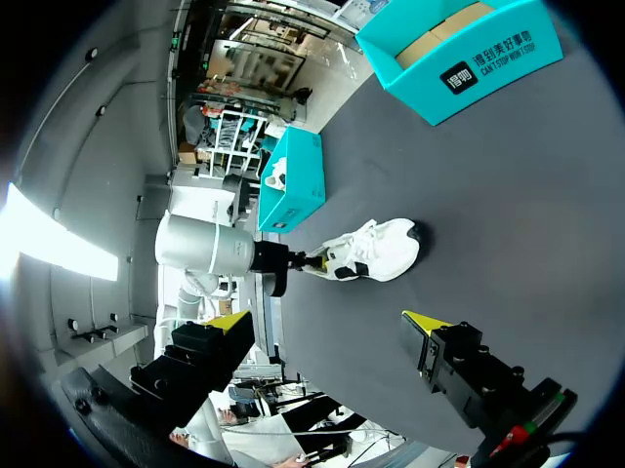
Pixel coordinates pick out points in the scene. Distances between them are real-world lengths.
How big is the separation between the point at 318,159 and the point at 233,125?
10.748 feet

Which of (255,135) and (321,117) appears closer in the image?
(321,117)

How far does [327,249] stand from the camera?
449 mm

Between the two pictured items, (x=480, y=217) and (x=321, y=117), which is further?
(x=321, y=117)

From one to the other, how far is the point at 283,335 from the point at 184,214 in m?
4.77

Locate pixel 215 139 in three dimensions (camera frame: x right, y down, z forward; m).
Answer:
(-2.198, -1.953, 3.220)

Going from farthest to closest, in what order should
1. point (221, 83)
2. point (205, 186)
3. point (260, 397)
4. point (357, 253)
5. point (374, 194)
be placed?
point (205, 186) > point (221, 83) > point (260, 397) > point (374, 194) > point (357, 253)

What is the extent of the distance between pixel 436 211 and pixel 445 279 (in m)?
0.12

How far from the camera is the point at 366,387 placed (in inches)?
16.45

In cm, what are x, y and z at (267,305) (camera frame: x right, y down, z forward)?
(-42.8, 46.3, 134.6)

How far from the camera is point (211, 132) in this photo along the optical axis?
2.99m

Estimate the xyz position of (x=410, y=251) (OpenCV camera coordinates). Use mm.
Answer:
(137, 19, 321)

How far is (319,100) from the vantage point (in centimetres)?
264.0

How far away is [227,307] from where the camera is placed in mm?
4072

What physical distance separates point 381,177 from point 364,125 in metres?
0.19

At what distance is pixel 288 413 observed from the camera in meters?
0.98

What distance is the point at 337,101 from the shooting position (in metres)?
2.19

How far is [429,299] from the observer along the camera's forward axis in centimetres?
32.1

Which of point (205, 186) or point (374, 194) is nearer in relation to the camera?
point (374, 194)

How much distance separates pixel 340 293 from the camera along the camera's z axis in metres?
0.55

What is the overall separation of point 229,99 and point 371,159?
3.22 meters

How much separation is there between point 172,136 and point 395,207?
16.993 ft

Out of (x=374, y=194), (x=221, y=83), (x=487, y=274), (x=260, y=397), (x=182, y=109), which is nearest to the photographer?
(x=487, y=274)
